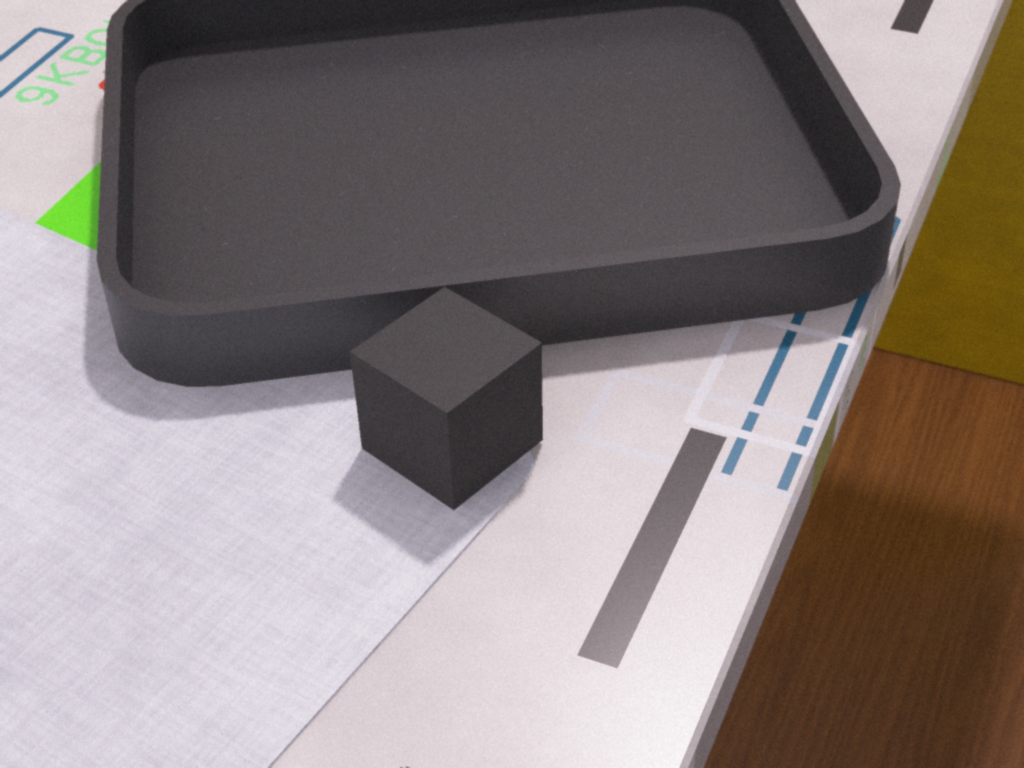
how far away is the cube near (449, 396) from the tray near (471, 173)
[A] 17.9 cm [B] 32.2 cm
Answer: [A] 17.9 cm
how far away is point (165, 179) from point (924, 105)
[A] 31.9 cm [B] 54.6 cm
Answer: [A] 31.9 cm
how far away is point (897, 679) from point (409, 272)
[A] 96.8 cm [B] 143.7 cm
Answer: [A] 96.8 cm
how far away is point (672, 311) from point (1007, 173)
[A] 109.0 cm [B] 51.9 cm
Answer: [A] 109.0 cm
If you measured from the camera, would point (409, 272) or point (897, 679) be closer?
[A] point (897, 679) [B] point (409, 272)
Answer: [B] point (409, 272)
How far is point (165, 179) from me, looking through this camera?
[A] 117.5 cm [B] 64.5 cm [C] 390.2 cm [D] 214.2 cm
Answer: [B] 64.5 cm
